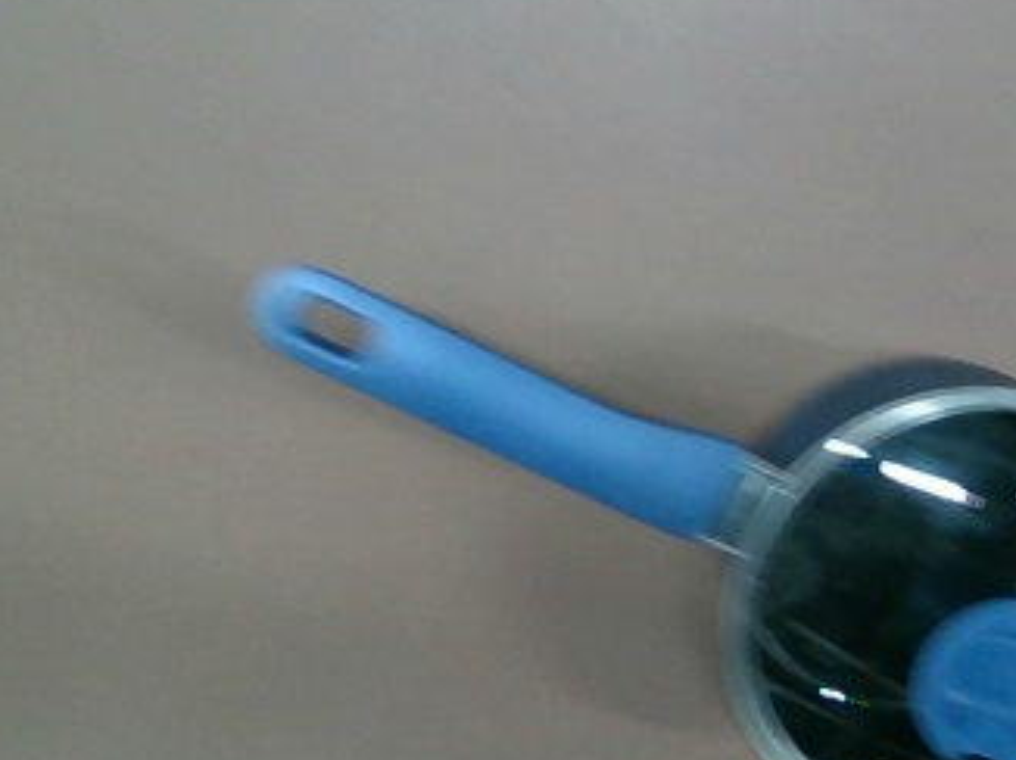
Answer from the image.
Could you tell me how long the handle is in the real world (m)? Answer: 0.168 m
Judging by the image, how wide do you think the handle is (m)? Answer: 0.029 m
